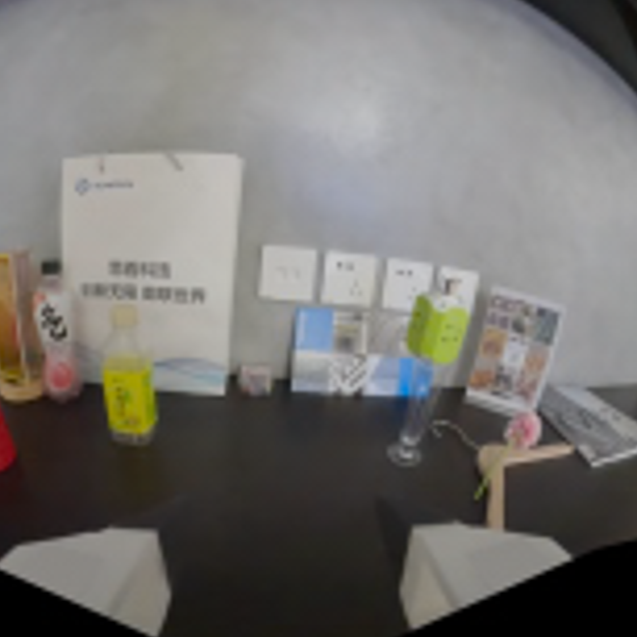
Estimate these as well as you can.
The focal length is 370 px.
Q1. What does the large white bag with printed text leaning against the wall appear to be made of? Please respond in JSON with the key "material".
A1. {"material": "paper"}

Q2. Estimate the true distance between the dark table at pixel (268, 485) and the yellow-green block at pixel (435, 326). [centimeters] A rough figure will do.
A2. 25

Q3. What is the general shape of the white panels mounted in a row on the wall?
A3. Roughly square

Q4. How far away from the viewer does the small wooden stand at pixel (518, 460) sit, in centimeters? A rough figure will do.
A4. 44

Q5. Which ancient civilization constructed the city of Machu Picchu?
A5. Machu Picchu was constructed by the Inca civilization.

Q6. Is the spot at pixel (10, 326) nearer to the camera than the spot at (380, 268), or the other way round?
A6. spot at pixel (10, 326)

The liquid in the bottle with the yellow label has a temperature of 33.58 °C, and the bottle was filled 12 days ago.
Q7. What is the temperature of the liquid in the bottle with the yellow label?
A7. The temperature of the liquid is 33.58 °C.

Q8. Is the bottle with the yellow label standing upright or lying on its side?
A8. Standing upright

